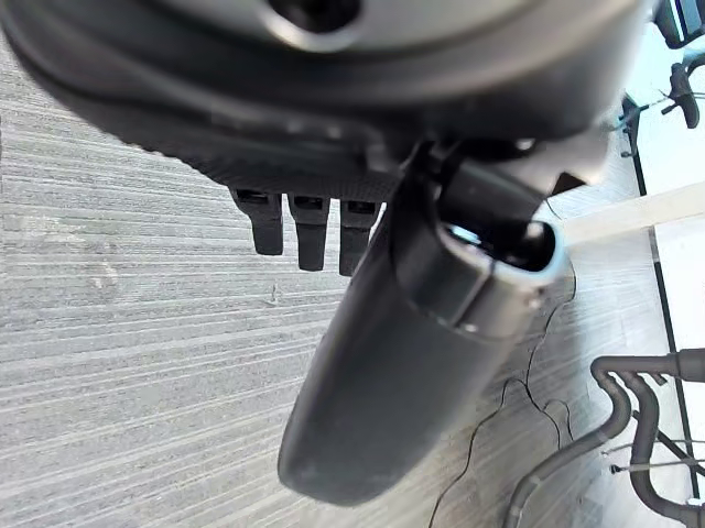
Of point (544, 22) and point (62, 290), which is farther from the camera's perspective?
point (62, 290)

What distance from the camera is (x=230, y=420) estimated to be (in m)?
0.65

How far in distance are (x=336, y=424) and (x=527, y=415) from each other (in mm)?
1403

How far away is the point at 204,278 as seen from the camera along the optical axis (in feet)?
2.19

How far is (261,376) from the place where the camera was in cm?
69.7

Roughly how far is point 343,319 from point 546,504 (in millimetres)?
1548

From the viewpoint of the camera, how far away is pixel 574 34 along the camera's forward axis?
0.121 feet

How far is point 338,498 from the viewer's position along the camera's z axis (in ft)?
0.27

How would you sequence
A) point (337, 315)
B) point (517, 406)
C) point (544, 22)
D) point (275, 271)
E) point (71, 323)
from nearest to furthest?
1. point (544, 22)
2. point (337, 315)
3. point (71, 323)
4. point (275, 271)
5. point (517, 406)

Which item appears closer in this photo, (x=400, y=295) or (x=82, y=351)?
(x=400, y=295)

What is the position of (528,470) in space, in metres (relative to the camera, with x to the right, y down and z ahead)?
(0.569, 0.684, 1.184)

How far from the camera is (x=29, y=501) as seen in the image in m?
0.47

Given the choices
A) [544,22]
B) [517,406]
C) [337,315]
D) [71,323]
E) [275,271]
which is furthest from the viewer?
[517,406]

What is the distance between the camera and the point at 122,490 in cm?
53.6

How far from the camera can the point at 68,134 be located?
0.58 meters

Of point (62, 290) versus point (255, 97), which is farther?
point (62, 290)

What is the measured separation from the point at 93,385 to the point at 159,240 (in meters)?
0.27

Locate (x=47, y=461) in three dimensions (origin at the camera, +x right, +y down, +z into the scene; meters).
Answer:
(-0.479, 0.275, 0.490)

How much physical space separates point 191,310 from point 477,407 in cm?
89.8

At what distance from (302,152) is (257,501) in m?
0.78

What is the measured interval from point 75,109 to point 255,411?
72.0 centimetres

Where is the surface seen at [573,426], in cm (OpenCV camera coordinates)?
(87.9, 63.7, 142.8)

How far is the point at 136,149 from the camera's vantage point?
2.102 feet
